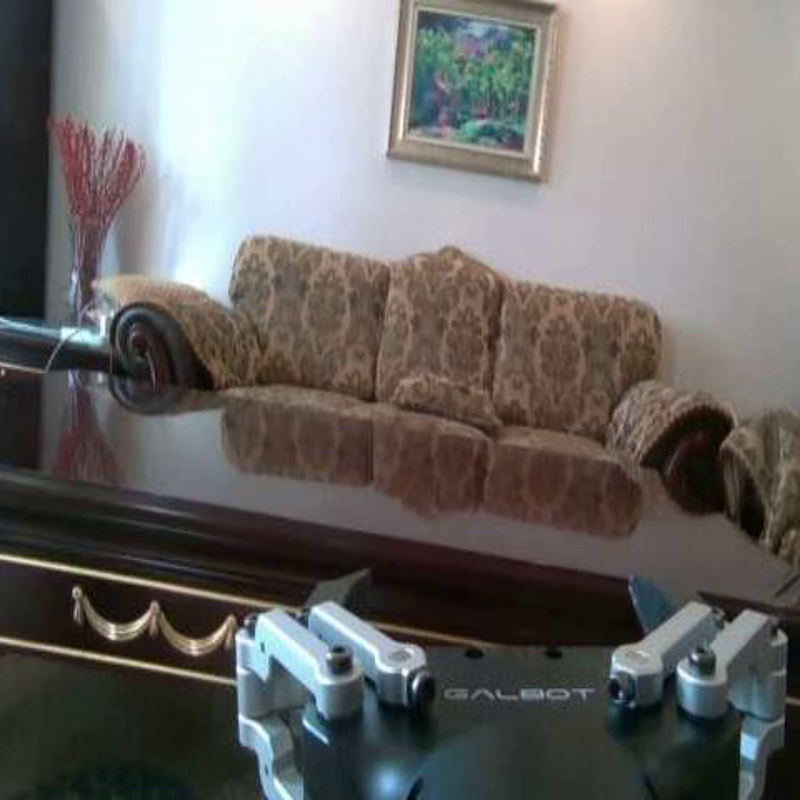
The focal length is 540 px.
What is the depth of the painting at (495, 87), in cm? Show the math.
Actual span ≈ 78.4 cm
Edge pixels: (396, 78), (549, 92)
Span in the image = sqrt((549 - 396)^2 + (92 - 78)^2) = 154 px
Distance = focal length * actual span / span in the image = 540 * 78.4 / 154 = 274.9 cm
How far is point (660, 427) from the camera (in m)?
1.91
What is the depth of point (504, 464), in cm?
130.9
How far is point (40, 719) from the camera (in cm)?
115.6
